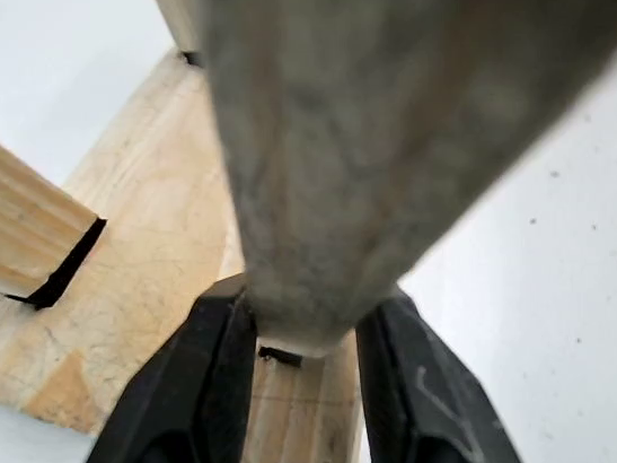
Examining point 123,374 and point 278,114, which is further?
point 123,374

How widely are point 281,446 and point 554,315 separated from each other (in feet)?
0.36

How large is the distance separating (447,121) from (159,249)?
4.36 inches

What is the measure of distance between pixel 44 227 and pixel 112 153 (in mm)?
57

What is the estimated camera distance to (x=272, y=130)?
4.7 cm

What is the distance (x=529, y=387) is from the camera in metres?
0.12

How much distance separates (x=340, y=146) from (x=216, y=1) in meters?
0.02

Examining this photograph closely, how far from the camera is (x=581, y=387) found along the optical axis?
0.377 ft

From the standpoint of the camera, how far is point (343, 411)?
0.10 meters

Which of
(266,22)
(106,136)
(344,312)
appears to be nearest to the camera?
(266,22)

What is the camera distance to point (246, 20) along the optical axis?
0.127 ft

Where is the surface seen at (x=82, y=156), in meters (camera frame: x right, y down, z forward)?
(-0.123, -0.041, 0.185)

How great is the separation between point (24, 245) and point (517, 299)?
17.1 centimetres

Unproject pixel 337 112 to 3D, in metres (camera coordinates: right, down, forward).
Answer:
(0.004, -0.014, 0.042)

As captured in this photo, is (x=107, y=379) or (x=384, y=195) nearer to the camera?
(x=384, y=195)

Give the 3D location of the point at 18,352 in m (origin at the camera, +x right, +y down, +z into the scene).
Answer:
(-0.095, 0.040, 0.107)

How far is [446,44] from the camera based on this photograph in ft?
0.11

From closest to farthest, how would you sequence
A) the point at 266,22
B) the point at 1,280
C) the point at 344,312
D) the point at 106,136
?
the point at 266,22 < the point at 344,312 < the point at 1,280 < the point at 106,136

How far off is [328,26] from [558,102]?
27mm

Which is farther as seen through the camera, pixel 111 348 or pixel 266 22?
pixel 111 348

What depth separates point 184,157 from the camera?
5.96 inches

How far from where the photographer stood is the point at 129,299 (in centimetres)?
11.5

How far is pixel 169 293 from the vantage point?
0.382ft
